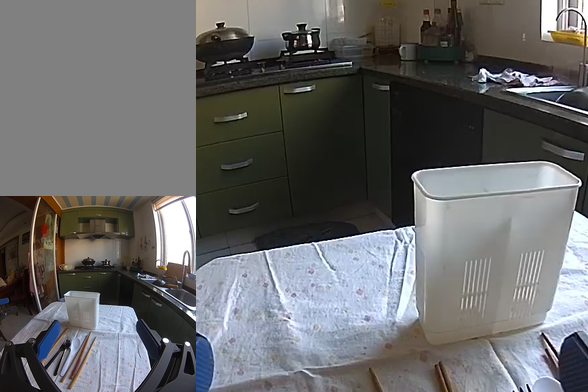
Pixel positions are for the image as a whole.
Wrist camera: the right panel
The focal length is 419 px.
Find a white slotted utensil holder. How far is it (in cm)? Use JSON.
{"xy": [493, 249], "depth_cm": 34.9}
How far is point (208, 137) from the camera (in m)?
1.713
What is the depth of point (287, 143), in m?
1.901
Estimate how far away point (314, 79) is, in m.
1.824
